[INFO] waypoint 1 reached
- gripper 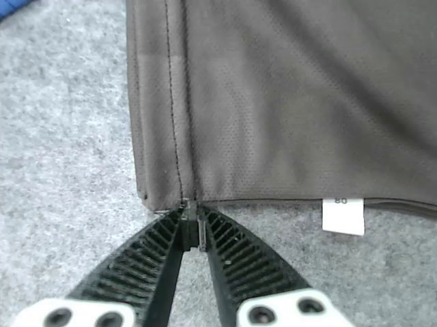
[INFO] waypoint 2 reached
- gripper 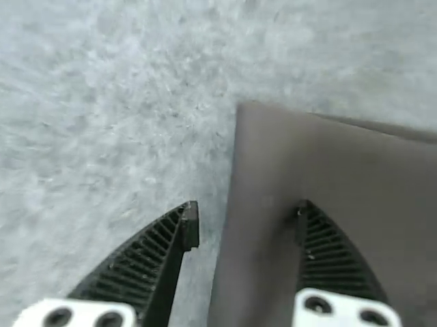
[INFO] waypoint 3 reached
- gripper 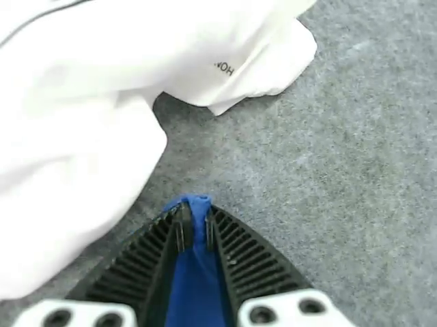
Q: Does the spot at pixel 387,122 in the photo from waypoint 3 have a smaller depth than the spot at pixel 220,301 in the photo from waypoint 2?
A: No
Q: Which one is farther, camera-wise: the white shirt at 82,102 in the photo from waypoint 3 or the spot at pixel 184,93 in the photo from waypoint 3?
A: The spot at pixel 184,93 in the photo from waypoint 3
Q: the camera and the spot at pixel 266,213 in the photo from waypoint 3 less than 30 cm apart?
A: Yes
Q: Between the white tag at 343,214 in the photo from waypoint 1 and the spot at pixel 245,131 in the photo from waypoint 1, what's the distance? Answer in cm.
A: Approximately 5 cm
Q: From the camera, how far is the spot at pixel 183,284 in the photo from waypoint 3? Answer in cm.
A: Approximately 13 cm
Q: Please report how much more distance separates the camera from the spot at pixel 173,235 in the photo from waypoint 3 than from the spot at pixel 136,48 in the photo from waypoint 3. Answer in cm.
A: Approximately 2 cm
